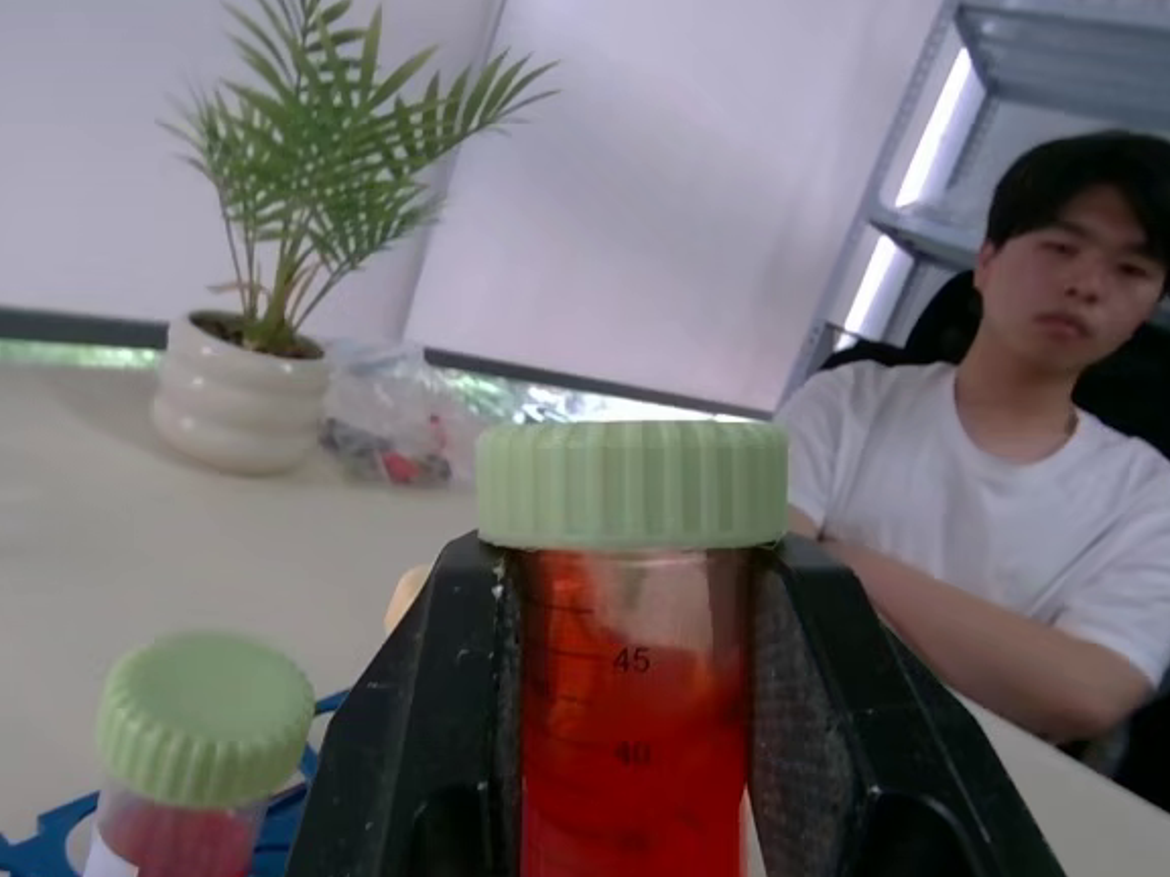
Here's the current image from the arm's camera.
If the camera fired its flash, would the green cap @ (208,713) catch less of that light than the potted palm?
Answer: No.
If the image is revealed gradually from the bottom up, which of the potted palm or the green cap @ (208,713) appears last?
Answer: The potted palm.
